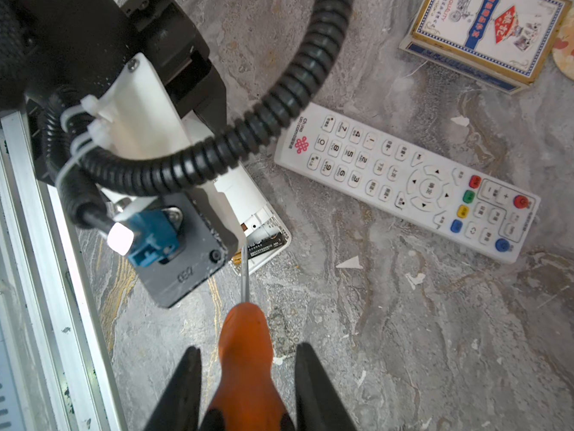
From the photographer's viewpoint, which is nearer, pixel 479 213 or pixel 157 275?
pixel 157 275

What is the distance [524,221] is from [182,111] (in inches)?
9.39

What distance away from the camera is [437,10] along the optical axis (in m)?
0.22

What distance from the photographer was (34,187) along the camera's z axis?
233mm

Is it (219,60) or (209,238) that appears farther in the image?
(219,60)

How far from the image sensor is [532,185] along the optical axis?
0.795 feet

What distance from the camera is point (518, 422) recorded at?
0.25 meters

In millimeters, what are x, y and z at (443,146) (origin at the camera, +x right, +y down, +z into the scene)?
(118, -51, 240)

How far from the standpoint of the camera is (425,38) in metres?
0.22

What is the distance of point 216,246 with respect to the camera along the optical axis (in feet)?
0.30

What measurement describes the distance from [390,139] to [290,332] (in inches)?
6.26

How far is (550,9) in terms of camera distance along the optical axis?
22.0cm

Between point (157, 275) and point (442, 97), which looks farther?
point (442, 97)

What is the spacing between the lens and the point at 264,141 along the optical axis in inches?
2.83

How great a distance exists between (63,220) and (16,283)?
2.77 inches

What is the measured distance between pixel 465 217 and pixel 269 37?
0.644 ft

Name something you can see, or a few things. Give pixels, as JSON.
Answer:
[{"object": "screwdriver", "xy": [246, 327]}]

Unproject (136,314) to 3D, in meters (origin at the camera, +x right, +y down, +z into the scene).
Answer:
(-0.131, 0.081, 0.238)
